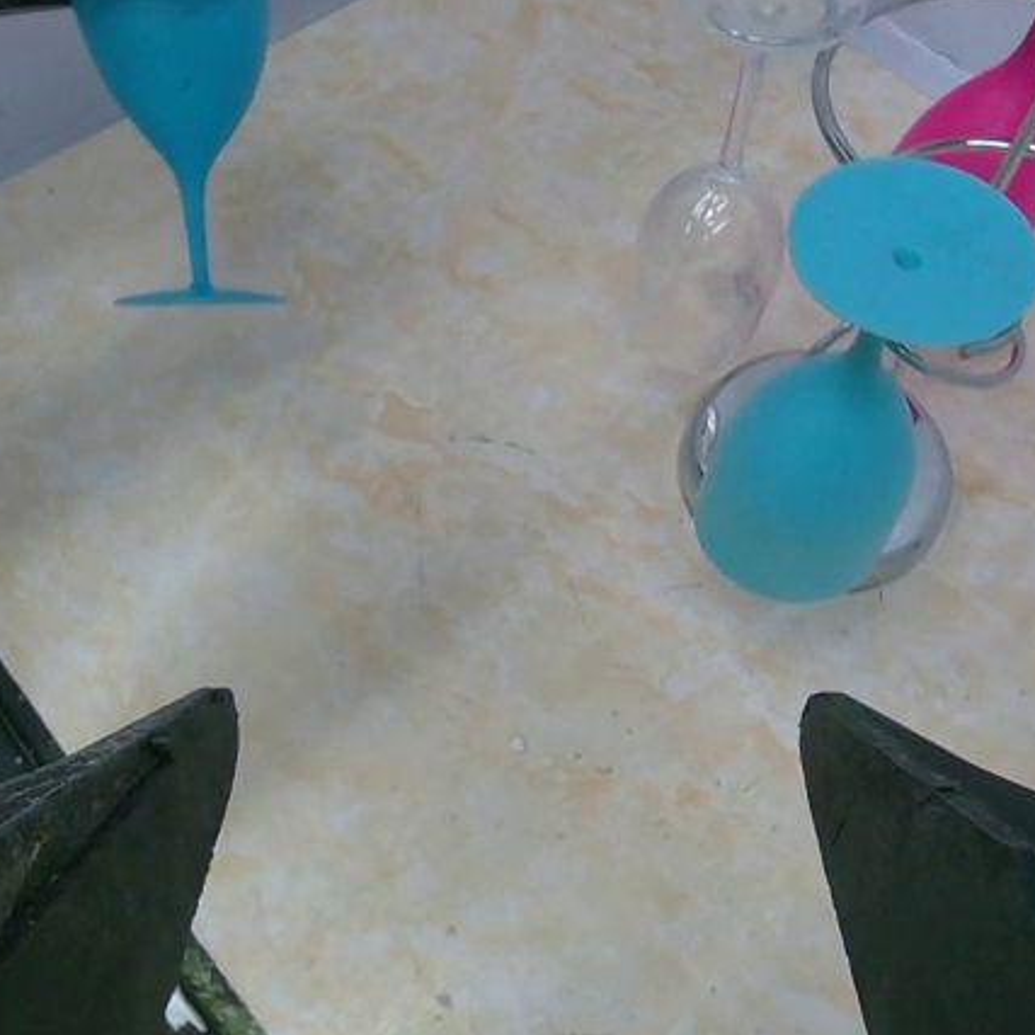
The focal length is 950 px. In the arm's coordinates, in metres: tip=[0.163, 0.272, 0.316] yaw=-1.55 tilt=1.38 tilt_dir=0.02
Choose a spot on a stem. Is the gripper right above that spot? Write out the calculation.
Stem: pixel (750, 76)
Spot straight below the gripper: (509, 961)
Error right in the image ≈ 0.085 m
Error up in the image ≈ 0.289 m
Image right, in the arm's axes = (cos(yaw), sin(yaw)) = (cos(-1.55), sin(-1.55)) = (0.021, -1.000)
Image up, in the arm's axes = (-sin(yaw), cos(yaw)) = (1.000, 0.021)
Move = error right × image right + error up × image up = 0.085 × (0.021, -1.000) + 0.289 × (1.000, 0.021) = (0.291, -0.079) m
New position = tip + move = (0.163, 0.272) + (0.291, -0.079) = (0.454, 0.193) m
Distance to move = √(0.291² + (-0.079)²) = 0.302 m
Lined up (within 0.02 m)? 0.302 ≥ 0.02, so no
